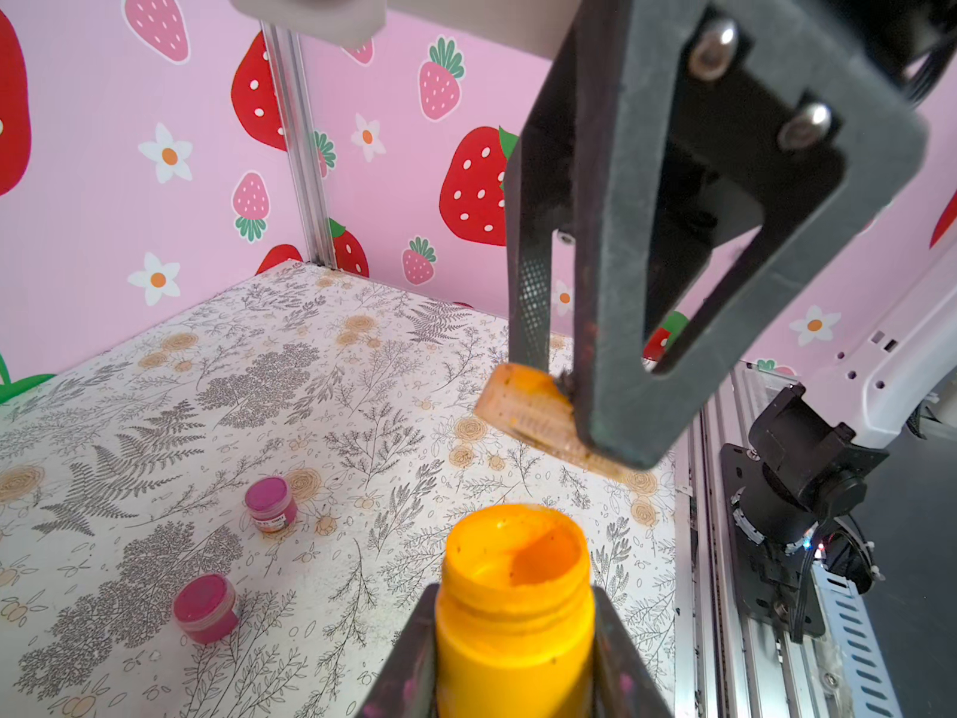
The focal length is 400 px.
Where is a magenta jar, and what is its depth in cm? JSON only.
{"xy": [204, 602], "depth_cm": 27.4}
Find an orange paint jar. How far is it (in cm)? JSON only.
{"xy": [515, 614], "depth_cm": 6.5}
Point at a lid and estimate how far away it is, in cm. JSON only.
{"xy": [267, 495], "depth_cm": 34.0}
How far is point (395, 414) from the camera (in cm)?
46.9
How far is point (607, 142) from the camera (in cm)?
6.2
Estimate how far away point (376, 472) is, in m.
0.406
